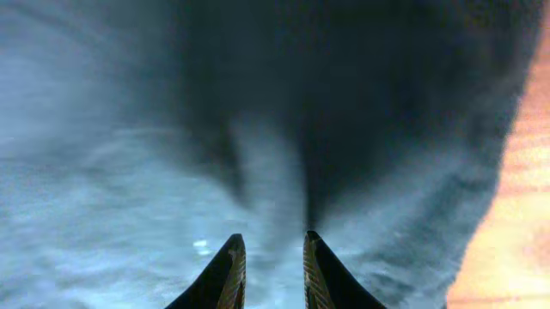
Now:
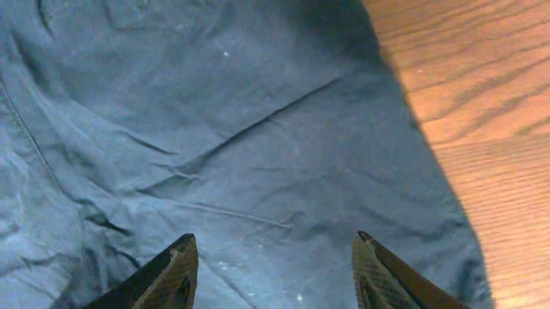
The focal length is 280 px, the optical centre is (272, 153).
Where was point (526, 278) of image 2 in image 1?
out of view
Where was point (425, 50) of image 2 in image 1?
out of view
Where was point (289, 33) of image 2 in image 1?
out of view
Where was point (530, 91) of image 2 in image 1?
out of view
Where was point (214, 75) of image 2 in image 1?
out of view
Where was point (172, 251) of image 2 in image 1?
on the gripper
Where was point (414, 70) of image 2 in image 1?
out of view
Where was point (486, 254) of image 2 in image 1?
out of view
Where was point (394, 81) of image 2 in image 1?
out of view
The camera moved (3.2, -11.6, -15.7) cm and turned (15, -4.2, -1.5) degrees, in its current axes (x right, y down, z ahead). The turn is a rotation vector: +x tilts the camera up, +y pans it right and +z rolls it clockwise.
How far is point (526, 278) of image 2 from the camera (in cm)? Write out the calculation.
Match in image 1: out of view, so can't triangulate
Estimated depth ≈ 23.8 cm
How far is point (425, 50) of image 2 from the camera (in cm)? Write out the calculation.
Match in image 1: out of view, so can't triangulate
Estimated depth ≈ 20.4 cm
